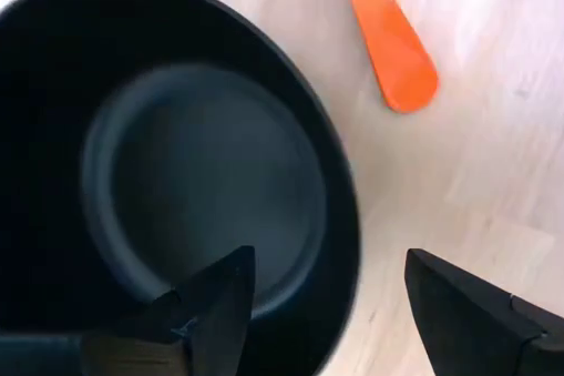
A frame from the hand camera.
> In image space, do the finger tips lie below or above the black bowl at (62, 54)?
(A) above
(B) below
B
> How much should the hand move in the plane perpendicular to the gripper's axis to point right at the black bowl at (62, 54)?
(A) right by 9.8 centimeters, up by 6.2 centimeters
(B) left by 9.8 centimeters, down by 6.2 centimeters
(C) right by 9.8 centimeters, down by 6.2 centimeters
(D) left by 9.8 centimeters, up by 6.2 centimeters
D
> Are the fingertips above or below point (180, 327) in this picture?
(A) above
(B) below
A
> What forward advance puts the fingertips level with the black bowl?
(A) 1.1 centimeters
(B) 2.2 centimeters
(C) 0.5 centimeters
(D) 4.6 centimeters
D
